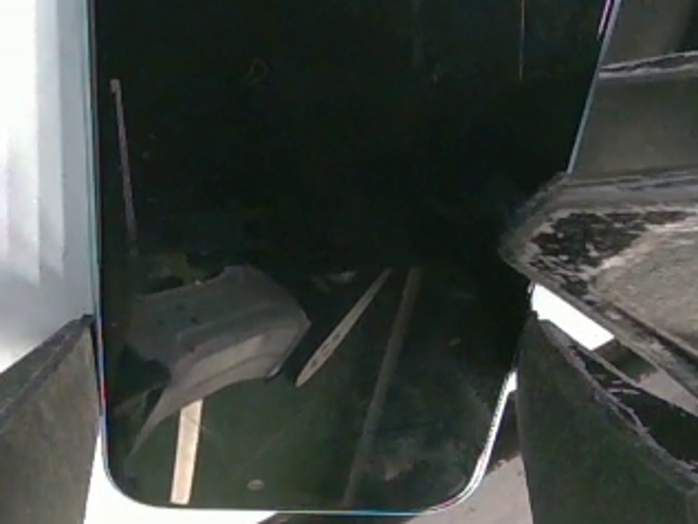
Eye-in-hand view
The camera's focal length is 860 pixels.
[request] i need the depth for point (x=357, y=481)
In centimeters, please.
[reply] 16.1 centimetres.
[request] whether point (x=503, y=428) is farther from the viewer than point (x=307, y=14)
[reply] Yes.
[request] In this picture, how far from the camera is point (x=293, y=280) in centimeters?
[reply] 13.6 centimetres.
[request] Please estimate how far point (x=307, y=14) lies from point (x=652, y=161). In centimeters, please.
[reply] 6.3 centimetres.
[request] Can you estimate how far point (x=443, y=454) is from point (x=366, y=199) in centimeters?
[reply] 5.6 centimetres.
[request] Measure the straight-line distance from point (x=293, y=280) to point (x=503, y=428). In centimeters, please.
[reply] 20.6 centimetres.
[request] Looking at this photo, what's the depth of point (x=443, y=454) in centimeters?
[reply] 15.9 centimetres.
[request] What distance separates point (x=366, y=199) from the camera in centimeters?
[reply] 13.0 centimetres.
